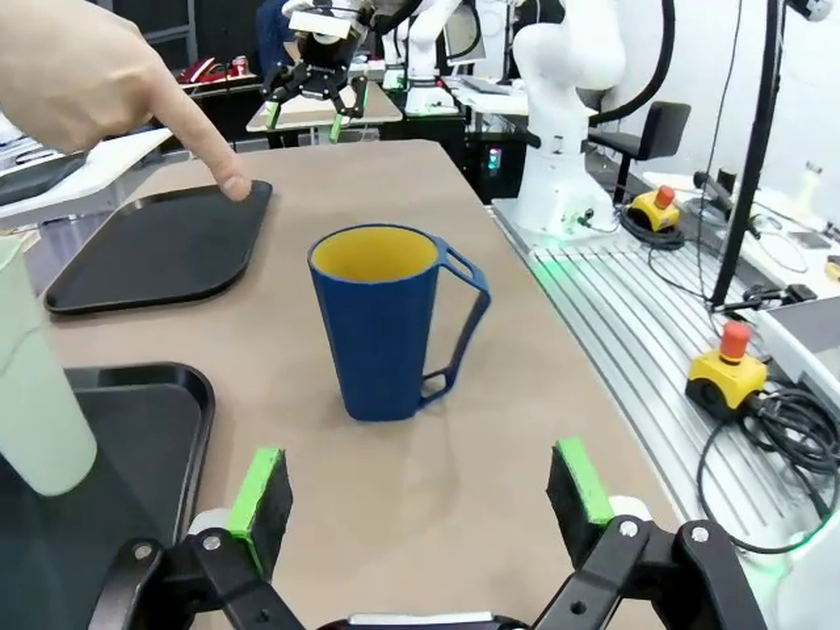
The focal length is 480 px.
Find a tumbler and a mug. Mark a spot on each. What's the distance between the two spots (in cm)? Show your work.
Tumbler: pixel (36, 381), depth ≈ 21.6 cm
Mug: pixel (390, 324), depth ≈ 26.7 cm
Difference in the image plane ≈ 21.5 cm
Depth difference = 26.7 - 21.6 = 5.1 cm
Total distance = sqrt(difference in the image plane^2 + depth difference^2) = sqrt(21.5^2 + 5.1^2) = 22.1 cm
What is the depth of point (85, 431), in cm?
27.2
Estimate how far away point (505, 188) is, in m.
2.898
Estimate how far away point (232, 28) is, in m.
3.816
